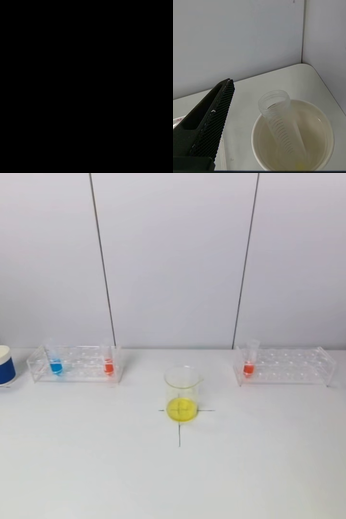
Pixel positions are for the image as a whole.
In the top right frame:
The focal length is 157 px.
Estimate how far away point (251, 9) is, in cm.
23.5
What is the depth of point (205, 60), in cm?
27.3
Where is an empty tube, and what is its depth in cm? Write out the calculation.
Location: (282, 122)
Opposite edges: (273, 135), (297, 126)
Span in the image = sqrt((297 - 273)^2 + (135 - 126)^2) = 26 px
Actual span ≈ 2.8 cm
Distance = focal length * actual span / span in the image = 157 * 2.8 / 26 = 16.9 cm
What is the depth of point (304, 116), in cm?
16.5
